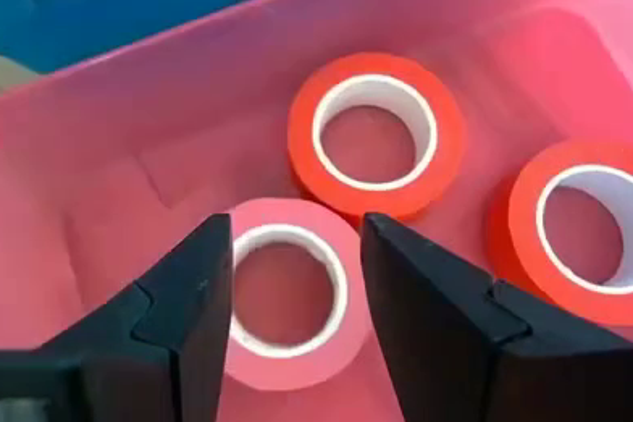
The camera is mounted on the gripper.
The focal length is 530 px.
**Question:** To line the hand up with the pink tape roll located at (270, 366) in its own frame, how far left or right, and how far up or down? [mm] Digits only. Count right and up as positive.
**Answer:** -7, -67

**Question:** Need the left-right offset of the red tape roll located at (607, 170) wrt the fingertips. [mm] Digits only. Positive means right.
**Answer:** +107

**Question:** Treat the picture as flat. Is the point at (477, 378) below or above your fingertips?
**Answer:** Below

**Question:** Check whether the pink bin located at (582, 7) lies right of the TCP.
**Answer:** Yes

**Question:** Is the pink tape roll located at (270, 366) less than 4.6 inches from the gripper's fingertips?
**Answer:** Yes

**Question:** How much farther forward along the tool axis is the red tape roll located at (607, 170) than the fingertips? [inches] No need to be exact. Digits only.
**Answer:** 3

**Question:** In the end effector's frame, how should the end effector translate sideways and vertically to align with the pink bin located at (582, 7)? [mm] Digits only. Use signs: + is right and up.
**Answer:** +125, +36

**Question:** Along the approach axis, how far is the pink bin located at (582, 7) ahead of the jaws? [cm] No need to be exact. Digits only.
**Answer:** 13

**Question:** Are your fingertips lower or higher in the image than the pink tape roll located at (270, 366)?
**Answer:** Higher

